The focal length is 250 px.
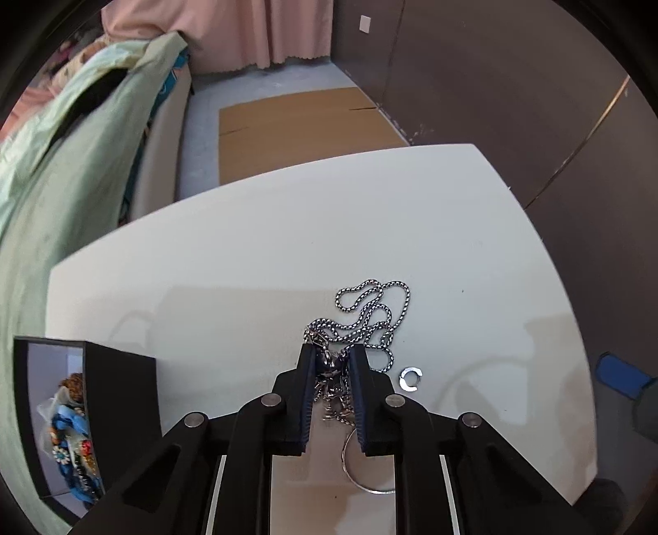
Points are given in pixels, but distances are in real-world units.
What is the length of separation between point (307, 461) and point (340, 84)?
56.13 inches

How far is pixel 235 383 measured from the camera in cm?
12.2

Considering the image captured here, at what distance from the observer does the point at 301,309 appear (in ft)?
0.45

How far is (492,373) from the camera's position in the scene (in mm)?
127

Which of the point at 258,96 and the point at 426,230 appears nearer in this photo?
the point at 426,230

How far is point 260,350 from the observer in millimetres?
129

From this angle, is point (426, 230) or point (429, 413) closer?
point (429, 413)

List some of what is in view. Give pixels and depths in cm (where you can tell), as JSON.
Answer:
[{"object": "white table", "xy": [247, 255], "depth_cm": 14.7}, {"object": "small open ring", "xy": [410, 379]}, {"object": "chain necklace", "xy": [372, 313]}, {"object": "large wire hoop", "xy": [362, 465]}, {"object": "black box", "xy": [119, 395]}]

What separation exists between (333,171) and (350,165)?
0.01 m

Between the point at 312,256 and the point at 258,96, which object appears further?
the point at 258,96

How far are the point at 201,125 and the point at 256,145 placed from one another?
366 millimetres

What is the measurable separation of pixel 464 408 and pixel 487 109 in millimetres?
684

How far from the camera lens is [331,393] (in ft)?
0.40

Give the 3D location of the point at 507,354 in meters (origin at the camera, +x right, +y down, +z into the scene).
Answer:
(0.114, 0.044, 0.131)

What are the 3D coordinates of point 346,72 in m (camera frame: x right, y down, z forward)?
(0.084, -1.166, 1.018)

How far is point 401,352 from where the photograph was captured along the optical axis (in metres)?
0.13

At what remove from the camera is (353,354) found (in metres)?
0.11

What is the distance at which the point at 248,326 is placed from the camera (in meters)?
0.13
